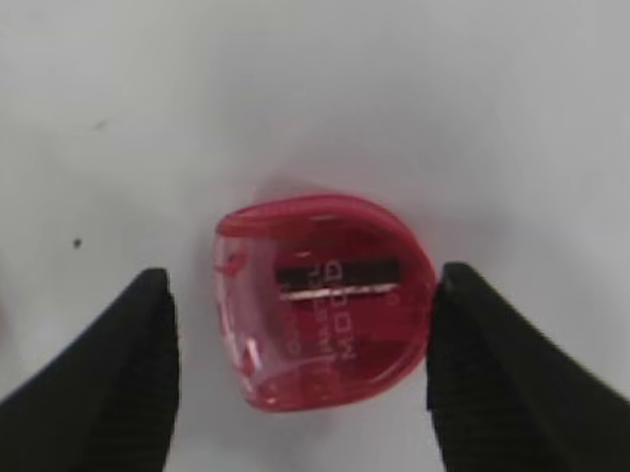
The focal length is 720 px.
I want to touch the pencil sharpener at <326, 298>. How should I move, in my own frame, in m?
0.005 to the right; 0.005 down; 0.004 forward
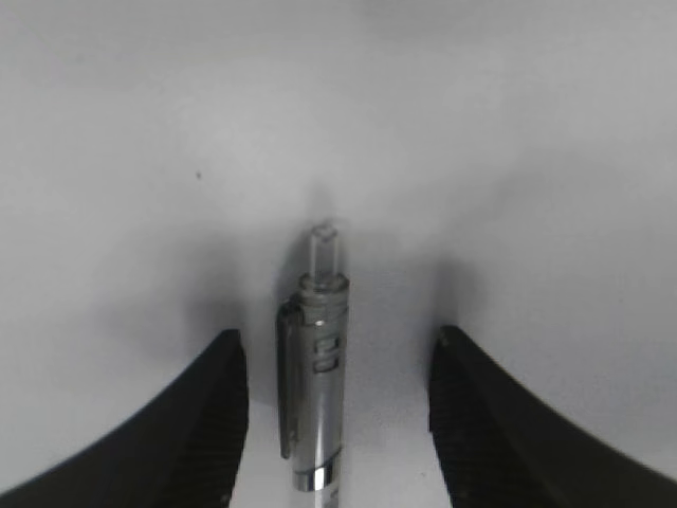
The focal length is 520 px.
I want to touch the pen at <318, 393>. How should I move, in my own frame, in m?
0.004 to the left; 0.006 down; 0.010 back
